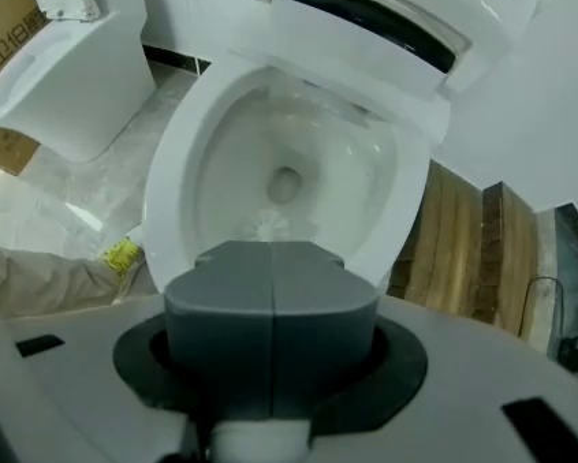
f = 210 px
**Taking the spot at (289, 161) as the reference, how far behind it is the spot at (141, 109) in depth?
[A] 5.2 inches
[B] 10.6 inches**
A

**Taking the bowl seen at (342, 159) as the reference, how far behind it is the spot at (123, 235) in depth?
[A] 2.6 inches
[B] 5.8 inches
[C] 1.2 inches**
B

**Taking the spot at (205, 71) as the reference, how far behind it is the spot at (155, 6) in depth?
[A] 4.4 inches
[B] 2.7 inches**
A

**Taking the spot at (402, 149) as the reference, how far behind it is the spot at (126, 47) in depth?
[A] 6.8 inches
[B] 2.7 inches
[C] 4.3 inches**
B

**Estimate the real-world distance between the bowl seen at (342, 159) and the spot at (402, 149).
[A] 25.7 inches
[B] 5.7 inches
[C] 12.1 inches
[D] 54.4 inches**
B

